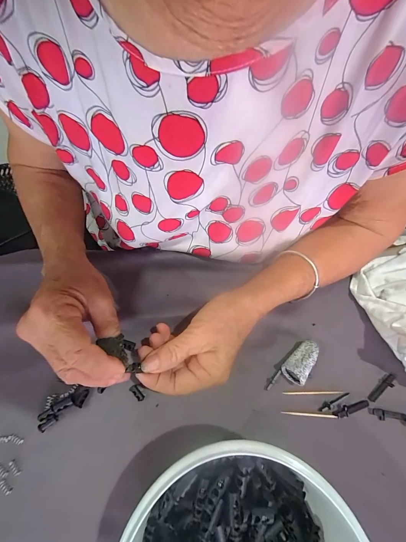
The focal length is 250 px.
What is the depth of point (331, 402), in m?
0.25
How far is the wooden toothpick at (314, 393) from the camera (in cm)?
25.4
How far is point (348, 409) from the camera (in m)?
0.24
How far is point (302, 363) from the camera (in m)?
0.25
